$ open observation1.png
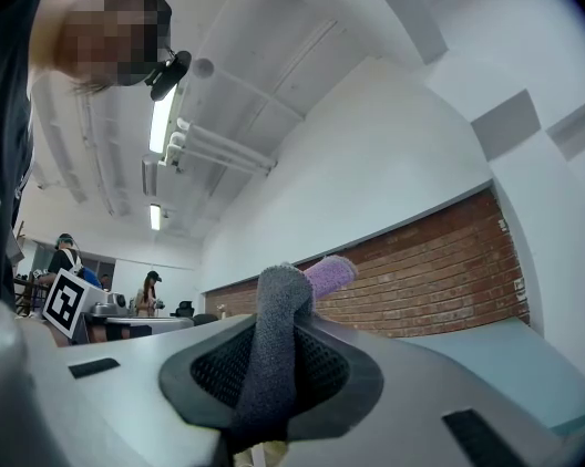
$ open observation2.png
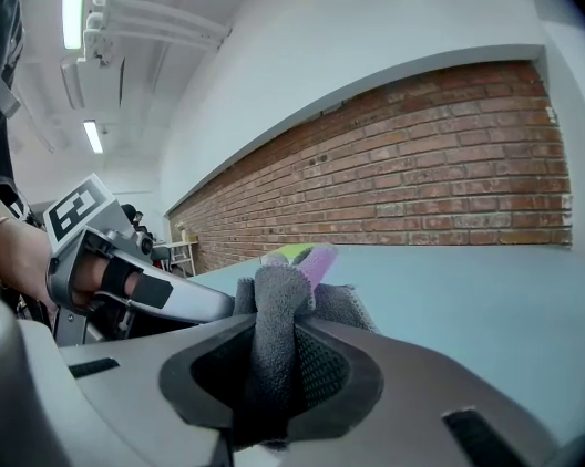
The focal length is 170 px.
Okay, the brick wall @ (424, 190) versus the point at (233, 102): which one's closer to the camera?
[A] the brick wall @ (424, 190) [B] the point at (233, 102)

A

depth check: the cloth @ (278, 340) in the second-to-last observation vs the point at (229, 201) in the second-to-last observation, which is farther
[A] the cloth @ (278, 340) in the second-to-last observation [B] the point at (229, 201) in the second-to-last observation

B

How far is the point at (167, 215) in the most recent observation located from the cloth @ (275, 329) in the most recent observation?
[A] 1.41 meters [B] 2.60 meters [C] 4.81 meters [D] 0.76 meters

C

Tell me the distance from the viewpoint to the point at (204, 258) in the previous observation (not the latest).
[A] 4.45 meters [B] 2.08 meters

A

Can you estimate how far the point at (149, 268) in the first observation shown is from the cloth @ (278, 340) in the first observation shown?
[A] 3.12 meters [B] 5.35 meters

B

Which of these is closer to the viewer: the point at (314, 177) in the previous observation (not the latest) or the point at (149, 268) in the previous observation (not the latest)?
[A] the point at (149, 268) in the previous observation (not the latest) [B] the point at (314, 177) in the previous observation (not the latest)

B

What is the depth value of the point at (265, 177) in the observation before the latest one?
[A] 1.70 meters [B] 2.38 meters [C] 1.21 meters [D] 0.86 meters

B

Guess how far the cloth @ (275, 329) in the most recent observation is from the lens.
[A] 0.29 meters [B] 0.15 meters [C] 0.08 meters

C

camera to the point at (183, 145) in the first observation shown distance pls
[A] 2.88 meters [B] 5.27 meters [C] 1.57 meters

C

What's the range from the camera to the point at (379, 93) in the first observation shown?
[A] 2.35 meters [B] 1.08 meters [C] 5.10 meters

B

